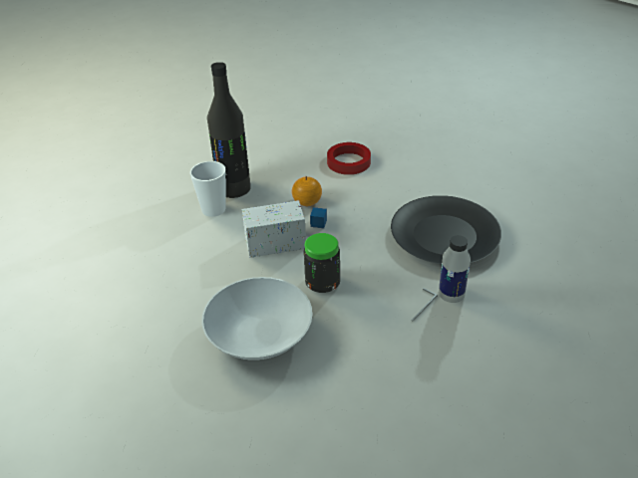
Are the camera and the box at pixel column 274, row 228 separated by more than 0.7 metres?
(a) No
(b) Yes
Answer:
b
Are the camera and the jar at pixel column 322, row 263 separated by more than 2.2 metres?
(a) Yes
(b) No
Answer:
b
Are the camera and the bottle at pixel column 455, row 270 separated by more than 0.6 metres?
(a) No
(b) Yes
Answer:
b
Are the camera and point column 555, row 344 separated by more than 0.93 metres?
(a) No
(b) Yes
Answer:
b
